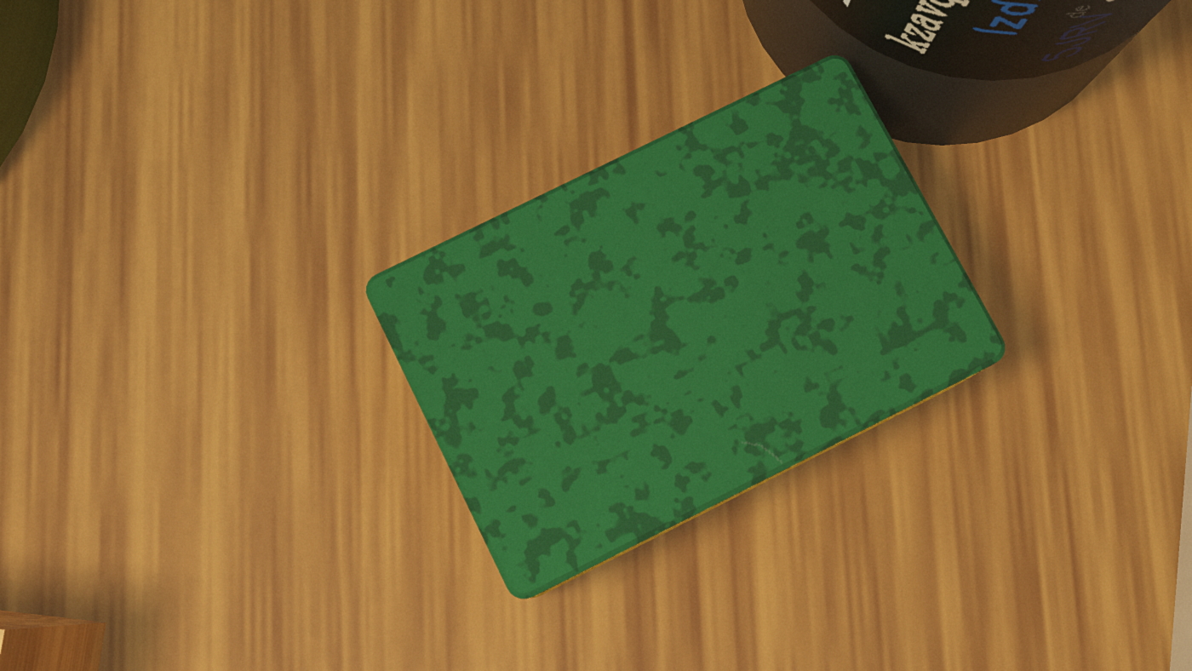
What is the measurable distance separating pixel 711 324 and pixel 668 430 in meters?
0.021

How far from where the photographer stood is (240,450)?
295 mm

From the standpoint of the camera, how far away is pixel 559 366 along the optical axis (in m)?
0.259

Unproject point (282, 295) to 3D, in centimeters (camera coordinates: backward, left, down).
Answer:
(-30.1, 6.6, -0.9)

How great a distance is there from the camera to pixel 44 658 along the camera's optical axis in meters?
0.259

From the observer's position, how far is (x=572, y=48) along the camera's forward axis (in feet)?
1.018

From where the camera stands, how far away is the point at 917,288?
0.261 meters

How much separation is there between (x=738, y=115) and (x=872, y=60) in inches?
1.14

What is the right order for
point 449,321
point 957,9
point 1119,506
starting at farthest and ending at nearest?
point 1119,506 → point 449,321 → point 957,9

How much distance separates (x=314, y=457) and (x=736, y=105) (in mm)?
112

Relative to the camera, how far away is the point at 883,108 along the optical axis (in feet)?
0.956

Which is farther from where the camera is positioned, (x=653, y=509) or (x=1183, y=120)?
(x=1183, y=120)

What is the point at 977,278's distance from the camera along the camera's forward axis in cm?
30.1

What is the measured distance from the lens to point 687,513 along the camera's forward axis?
0.834 feet

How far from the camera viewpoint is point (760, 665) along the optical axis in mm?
287

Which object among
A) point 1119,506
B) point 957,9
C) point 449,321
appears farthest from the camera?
point 1119,506

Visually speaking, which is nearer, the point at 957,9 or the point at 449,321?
the point at 957,9

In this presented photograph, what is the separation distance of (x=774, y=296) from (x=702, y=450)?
3.1 centimetres

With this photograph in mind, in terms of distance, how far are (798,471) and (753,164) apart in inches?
2.66

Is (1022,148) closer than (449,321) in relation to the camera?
No

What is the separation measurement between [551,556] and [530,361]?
0.035 meters

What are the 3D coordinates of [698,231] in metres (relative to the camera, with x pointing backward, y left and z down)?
(-0.263, -0.019, -0.019)

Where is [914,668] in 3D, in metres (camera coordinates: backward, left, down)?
(-0.287, -0.064, 0.067)
